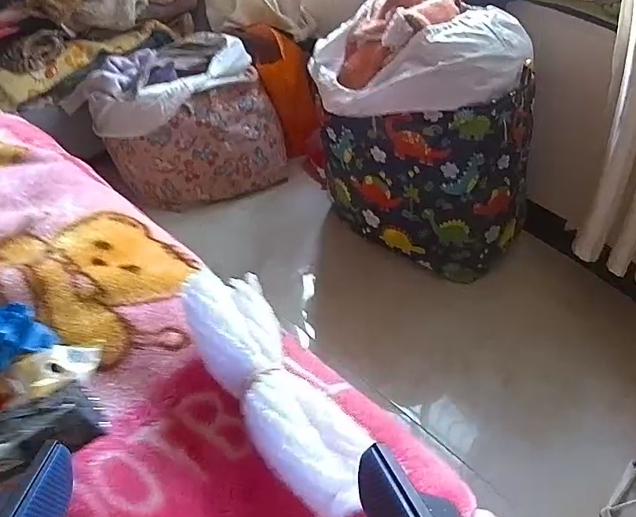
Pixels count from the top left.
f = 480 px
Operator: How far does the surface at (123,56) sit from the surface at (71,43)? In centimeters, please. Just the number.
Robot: 26.2
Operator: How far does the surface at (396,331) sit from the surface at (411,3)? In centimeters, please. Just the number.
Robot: 70.2
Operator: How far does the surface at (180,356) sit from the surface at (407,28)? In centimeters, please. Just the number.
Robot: 85.2
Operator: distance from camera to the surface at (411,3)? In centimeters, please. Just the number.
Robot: 92.2
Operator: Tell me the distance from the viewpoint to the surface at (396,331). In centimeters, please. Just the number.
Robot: 100.7
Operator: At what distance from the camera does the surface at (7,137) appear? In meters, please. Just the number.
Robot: 0.592
